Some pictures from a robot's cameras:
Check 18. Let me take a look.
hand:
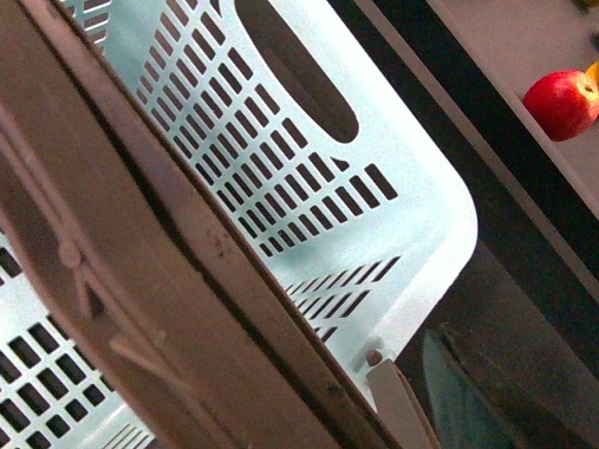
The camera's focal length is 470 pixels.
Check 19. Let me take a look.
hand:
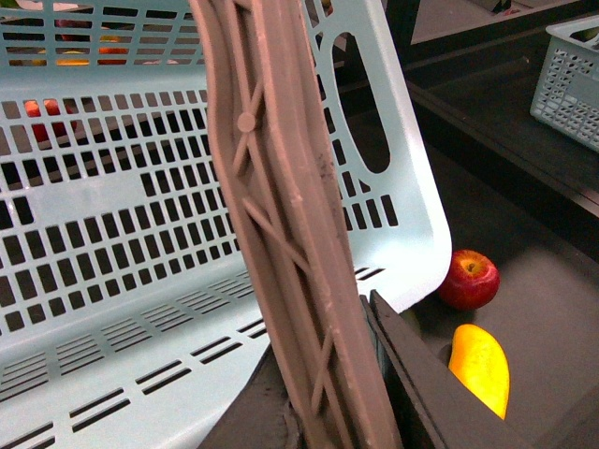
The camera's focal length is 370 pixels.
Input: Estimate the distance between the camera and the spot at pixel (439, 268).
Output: about 26.3 centimeters
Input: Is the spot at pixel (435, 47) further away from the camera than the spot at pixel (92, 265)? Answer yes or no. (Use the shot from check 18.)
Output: yes
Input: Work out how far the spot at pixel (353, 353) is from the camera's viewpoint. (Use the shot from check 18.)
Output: about 20.4 centimeters
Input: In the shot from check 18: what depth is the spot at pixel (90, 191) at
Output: about 6.6 centimeters
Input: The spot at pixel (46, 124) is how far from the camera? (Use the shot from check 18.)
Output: about 6.6 centimeters
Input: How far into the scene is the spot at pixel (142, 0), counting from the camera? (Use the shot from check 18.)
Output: about 30.7 centimeters
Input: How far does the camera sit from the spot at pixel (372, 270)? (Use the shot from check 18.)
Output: about 28.0 centimeters
